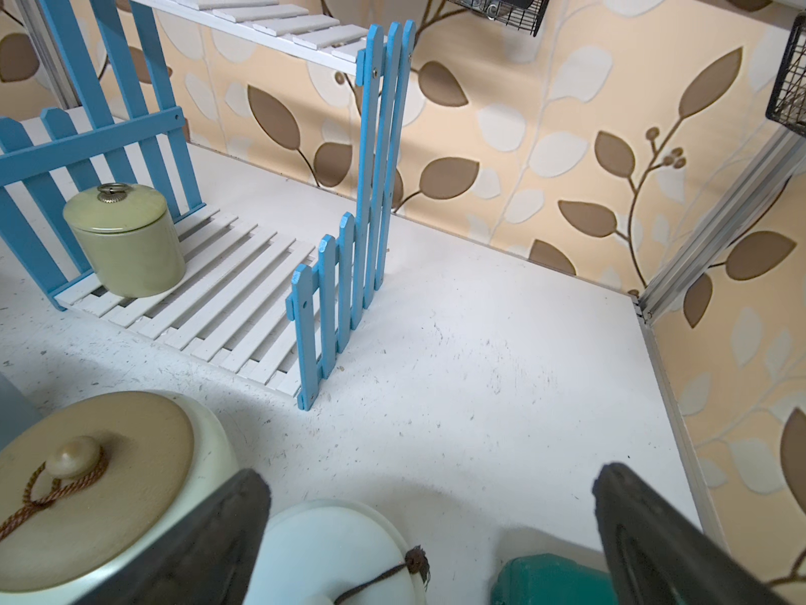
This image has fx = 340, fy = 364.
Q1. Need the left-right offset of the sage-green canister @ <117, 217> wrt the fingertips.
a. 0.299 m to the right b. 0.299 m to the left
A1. b

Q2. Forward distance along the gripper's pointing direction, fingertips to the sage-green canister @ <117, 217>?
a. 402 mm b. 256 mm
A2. b

